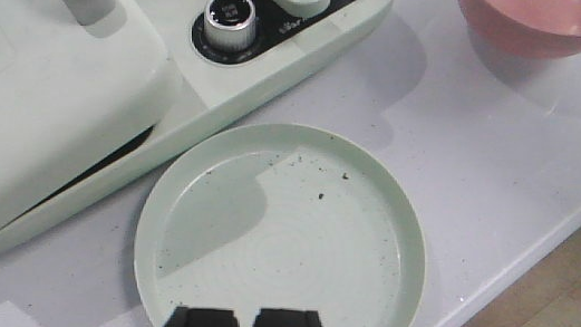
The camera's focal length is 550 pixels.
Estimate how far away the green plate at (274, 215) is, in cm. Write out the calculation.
Physical span ≈ 18.4 cm
Edges: (145, 205), (424, 275)
Span in the image = sqrt((424 - 145)^2 + (275 - 205)^2) = 288 px
Depth = focal length * physical span / span in the image = 550 * 18.4 / 288 = 35.1 cm
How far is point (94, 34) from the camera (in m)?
0.291
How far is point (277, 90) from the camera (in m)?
0.372
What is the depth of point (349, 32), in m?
0.369
